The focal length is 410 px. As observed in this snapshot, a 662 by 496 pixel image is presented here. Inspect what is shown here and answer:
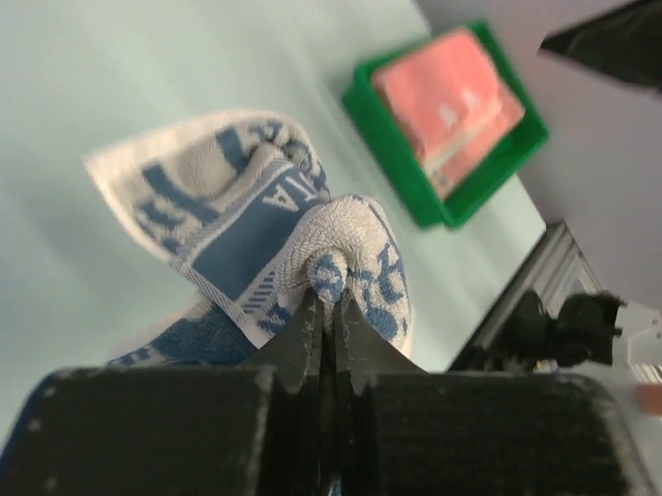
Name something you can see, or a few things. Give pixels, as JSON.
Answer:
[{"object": "towel", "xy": [243, 207]}]

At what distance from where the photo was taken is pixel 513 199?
28.41 inches

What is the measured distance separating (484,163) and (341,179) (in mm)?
311

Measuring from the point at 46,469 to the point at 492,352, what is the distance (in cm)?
61.6

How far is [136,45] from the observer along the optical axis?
15.87 inches

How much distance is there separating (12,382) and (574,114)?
2.743 feet

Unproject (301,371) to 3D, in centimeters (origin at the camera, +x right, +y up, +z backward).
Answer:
(-0.6, -2.3, -7.5)

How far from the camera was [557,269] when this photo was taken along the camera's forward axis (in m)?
0.74

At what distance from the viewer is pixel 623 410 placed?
3.1 cm

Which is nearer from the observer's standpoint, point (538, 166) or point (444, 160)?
point (444, 160)

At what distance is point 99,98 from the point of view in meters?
0.37

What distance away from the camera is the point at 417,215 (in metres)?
0.55

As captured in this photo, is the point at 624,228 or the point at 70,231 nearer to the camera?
the point at 70,231

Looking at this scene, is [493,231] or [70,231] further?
[493,231]

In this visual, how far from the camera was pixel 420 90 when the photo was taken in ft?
1.76

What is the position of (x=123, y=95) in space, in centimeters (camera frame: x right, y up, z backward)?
(-20.3, 14.9, -38.2)

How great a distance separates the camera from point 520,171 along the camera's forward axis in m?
0.80

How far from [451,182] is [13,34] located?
52.2cm
